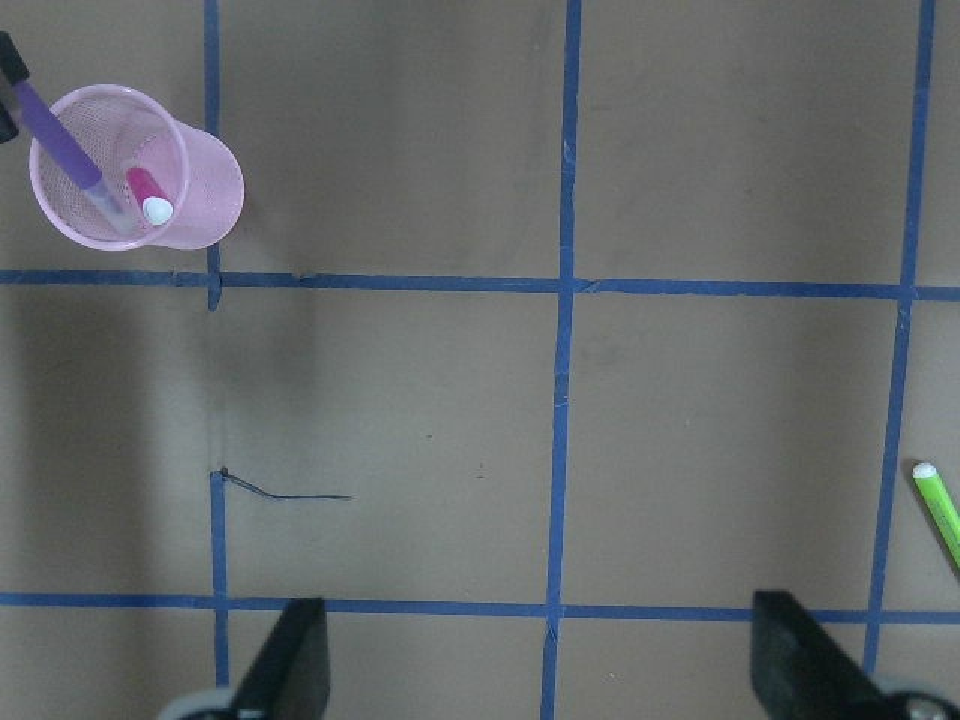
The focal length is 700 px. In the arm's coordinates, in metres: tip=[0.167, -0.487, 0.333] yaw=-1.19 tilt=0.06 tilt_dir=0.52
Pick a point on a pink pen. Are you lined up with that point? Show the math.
Pink pen: at (155, 203)
Going straight down, the gripper lands at: (505, 415)
Offset right in the picture ≈ -0.186 m
Offset up in the picture ≈ 0.135 m
Picture right, in the arm's axes = (cos(yaw), sin(yaw)) = (cos(-1.19), sin(-1.19)) = (0.372, -0.928)
Picture up, in the arm's axes = (-sin(yaw), cos(yaw)) = (0.928, 0.372)
Move = offset right × picture right + offset up × picture up = -0.186 × (0.372, -0.928) + 0.135 × (0.928, 0.372) = (0.056, 0.223) m
New position = tip + move = (0.167, -0.487) + (0.056, 0.223) = (0.223, -0.264) m
Distance to move = √(0.056² + 0.223²) = 0.230 m
Lined up (within 0.02 m)? 0.230 ≥ 0.02, so no
